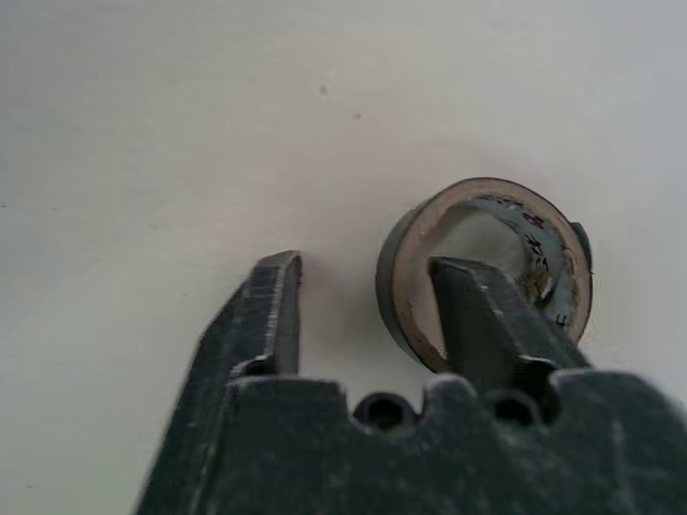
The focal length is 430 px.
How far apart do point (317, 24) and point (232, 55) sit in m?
0.024

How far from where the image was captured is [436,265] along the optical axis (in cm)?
11.2

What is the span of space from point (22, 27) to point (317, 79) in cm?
7.0

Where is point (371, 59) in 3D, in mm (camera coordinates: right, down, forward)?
(9, -52, 114)

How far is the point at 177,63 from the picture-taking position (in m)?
0.105

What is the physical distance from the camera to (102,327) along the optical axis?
102mm

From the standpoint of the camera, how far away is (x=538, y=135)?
120 millimetres

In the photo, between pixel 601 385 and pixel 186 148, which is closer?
pixel 601 385

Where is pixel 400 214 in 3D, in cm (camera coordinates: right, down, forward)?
(1.6, -1.1, 11.2)

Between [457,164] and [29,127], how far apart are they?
0.106 metres

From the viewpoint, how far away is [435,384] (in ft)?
0.201

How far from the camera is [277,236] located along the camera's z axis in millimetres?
109

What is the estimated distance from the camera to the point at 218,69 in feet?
0.350

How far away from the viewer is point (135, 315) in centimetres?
10.3

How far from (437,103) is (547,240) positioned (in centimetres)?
4.7

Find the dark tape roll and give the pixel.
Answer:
[400, 281]
